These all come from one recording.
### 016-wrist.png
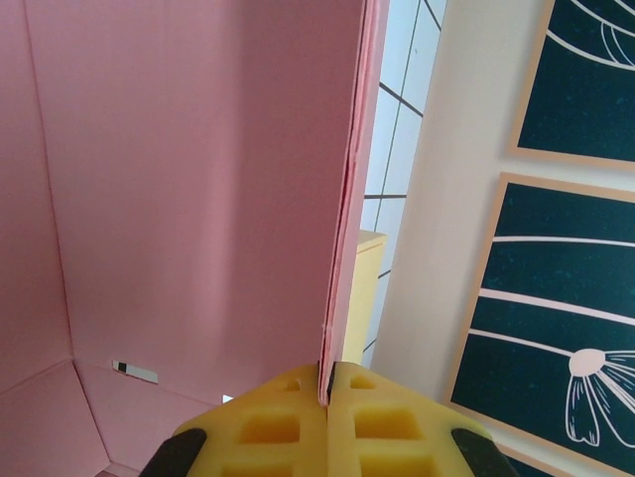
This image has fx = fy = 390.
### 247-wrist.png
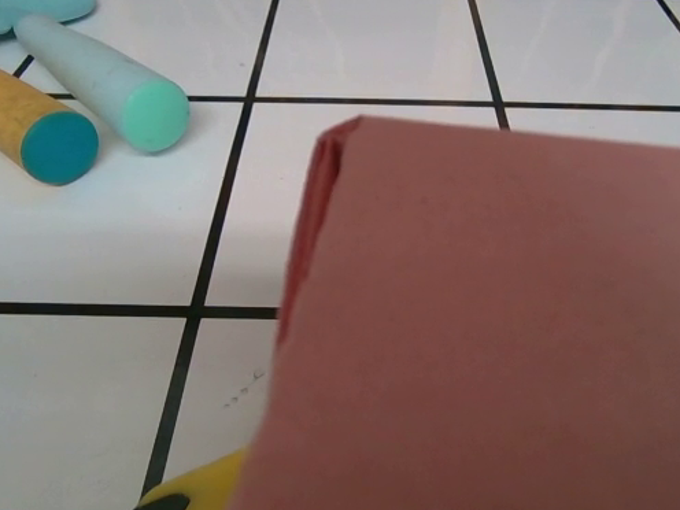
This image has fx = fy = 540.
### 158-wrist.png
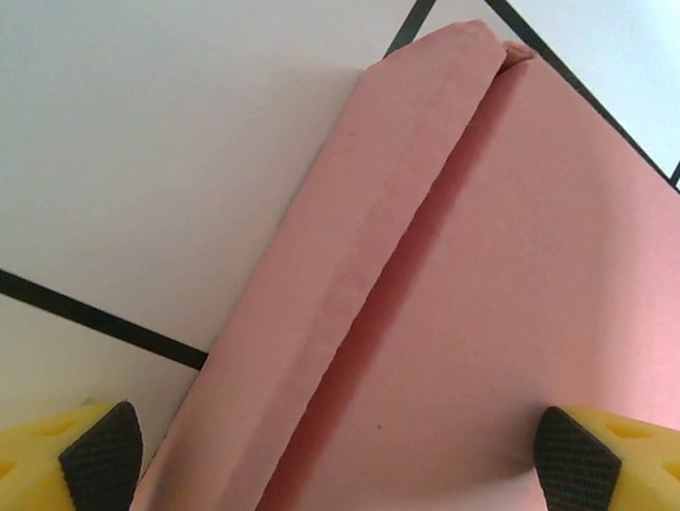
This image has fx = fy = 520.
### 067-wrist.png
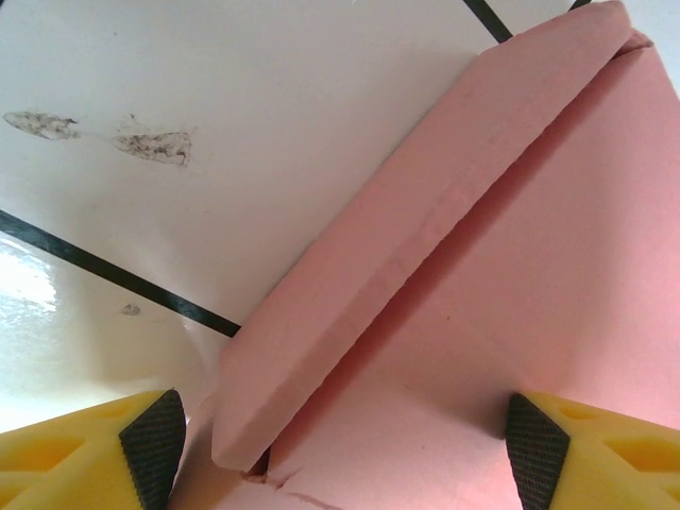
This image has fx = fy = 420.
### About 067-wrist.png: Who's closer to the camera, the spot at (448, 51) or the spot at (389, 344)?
the spot at (389, 344)

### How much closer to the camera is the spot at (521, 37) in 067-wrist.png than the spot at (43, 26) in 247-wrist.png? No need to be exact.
0.14 metres

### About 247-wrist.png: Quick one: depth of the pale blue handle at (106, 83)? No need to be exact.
approx. 0.18 metres

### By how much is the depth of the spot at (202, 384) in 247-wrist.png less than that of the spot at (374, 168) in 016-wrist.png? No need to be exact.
0.24 metres

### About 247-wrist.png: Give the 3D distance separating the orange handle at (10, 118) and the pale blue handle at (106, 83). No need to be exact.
approx. 0.03 metres

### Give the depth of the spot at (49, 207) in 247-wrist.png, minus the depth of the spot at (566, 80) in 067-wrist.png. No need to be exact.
0.11 metres

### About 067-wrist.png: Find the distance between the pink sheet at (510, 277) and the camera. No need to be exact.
approx. 0.08 metres

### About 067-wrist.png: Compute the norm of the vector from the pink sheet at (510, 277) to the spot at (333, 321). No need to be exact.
approx. 0.03 metres

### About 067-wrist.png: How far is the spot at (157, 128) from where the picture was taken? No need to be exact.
approx. 0.09 metres

